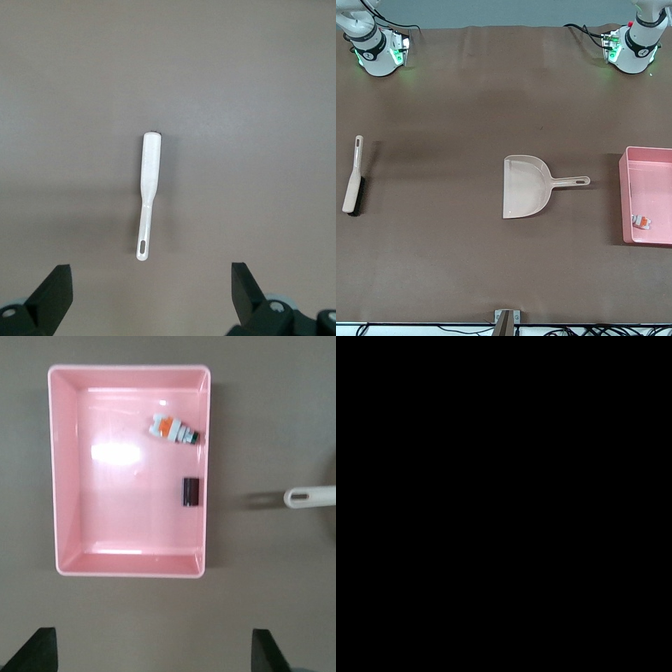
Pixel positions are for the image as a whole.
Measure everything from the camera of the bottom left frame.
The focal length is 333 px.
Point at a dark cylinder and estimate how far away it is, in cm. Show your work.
Position in the image: (191, 492)
Opposite edges: (191, 478), (191, 506)
Size in the image = 506 - 478 = 28 px
Physical size ≈ 5.0 cm
Depth = focal length · physical size / size in the image = 333 · 5.0 / 28 = 59.5 cm
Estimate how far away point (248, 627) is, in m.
0.649
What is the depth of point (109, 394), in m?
0.588
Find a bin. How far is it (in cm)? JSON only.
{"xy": [68, 478], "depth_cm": 56.1}
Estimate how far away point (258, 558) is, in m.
0.631
